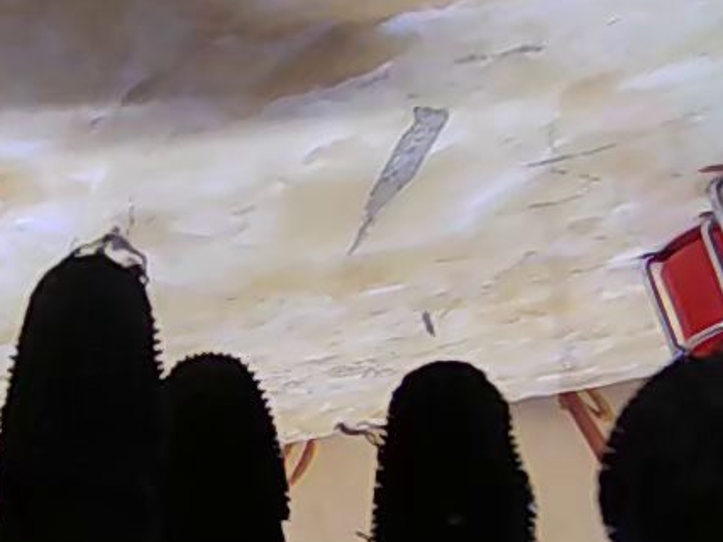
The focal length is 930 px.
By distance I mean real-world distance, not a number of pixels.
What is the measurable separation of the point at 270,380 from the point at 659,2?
8.15 inches

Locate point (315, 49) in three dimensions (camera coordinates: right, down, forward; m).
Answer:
(-0.008, -0.037, 0.161)

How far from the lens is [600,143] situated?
22.7cm

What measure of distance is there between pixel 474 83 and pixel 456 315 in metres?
0.153

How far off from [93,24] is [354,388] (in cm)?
26.6

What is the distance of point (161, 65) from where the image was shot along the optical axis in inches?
6.02

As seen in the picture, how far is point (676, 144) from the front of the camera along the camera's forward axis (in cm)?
23.9

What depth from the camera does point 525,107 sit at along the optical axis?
20.1 centimetres

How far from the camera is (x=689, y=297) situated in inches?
11.65

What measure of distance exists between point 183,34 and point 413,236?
11.3 centimetres

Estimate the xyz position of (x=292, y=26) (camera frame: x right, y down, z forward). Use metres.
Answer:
(-0.012, -0.039, 0.154)

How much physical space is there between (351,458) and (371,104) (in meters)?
0.309

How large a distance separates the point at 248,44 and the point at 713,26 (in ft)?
0.305

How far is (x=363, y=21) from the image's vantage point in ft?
0.519

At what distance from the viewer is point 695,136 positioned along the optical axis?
23.7 cm

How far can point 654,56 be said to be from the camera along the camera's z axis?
0.196 metres

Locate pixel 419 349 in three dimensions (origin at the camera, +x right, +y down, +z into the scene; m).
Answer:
(0.021, 0.031, 0.358)

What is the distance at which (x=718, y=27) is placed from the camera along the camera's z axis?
0.629 feet
